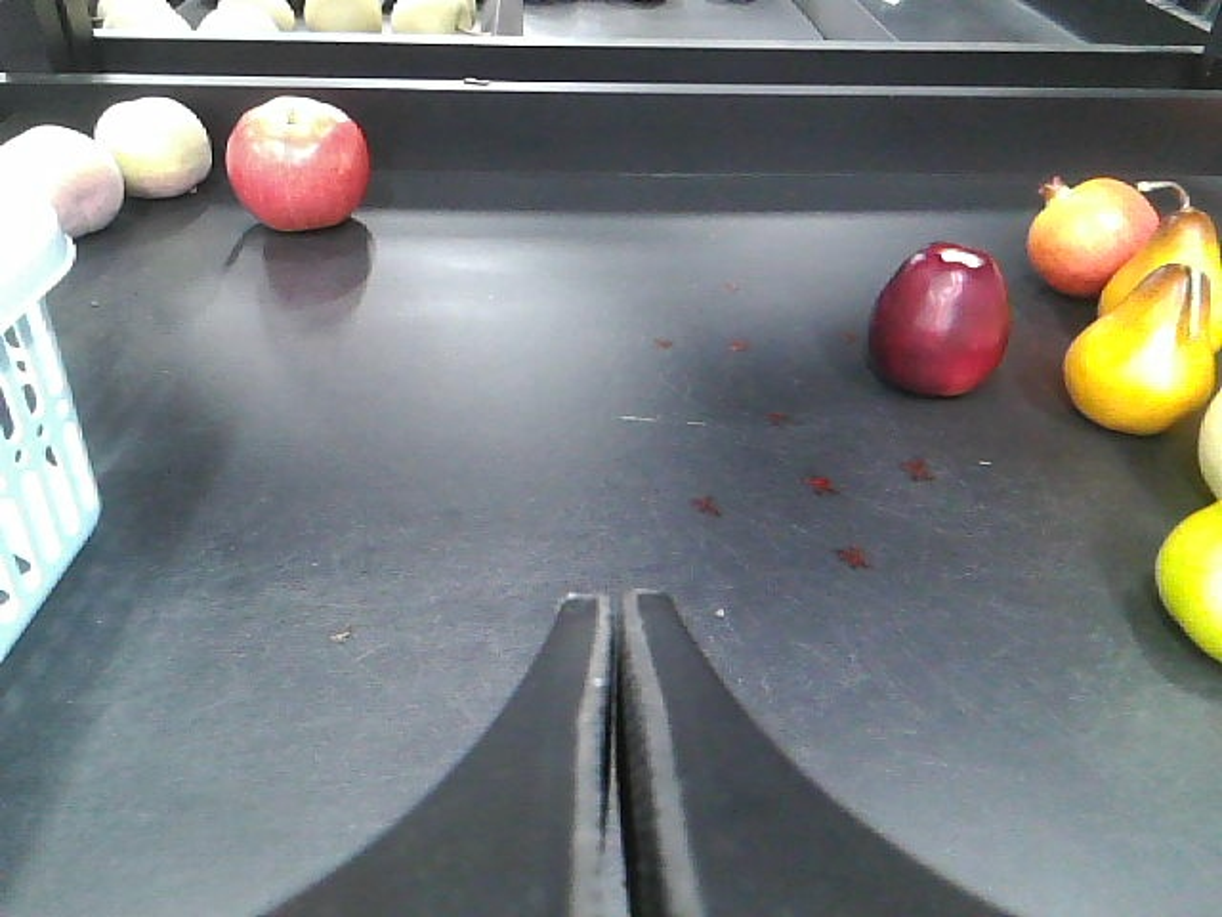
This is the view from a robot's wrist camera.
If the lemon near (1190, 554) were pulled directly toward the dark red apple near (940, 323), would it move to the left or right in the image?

left

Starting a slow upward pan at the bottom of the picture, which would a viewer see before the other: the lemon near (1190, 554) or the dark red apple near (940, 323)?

the lemon

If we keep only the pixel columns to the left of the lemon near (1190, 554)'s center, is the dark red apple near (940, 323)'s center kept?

yes

